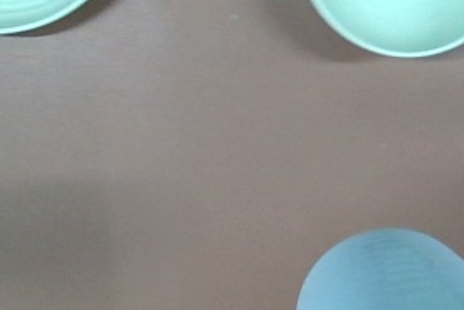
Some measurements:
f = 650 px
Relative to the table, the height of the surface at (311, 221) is 0.0 inches.
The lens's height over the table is 17.9 inches.
